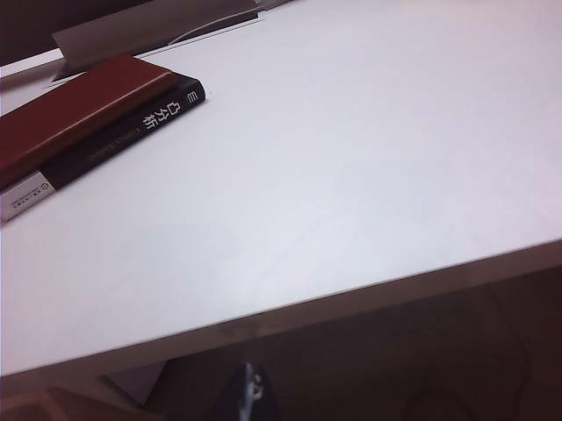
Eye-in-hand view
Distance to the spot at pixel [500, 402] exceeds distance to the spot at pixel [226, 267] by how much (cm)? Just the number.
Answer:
56
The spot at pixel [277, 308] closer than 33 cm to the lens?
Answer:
Yes
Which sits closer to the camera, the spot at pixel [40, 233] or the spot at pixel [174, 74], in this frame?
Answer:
spot at pixel [40, 233]
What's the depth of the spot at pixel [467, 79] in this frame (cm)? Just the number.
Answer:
36
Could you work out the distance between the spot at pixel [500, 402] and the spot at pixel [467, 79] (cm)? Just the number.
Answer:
75
